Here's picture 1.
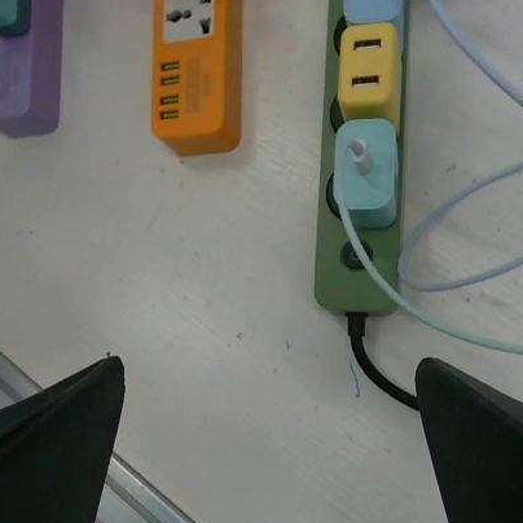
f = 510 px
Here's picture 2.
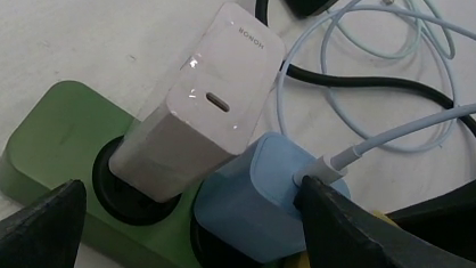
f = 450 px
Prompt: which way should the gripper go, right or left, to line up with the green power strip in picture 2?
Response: left

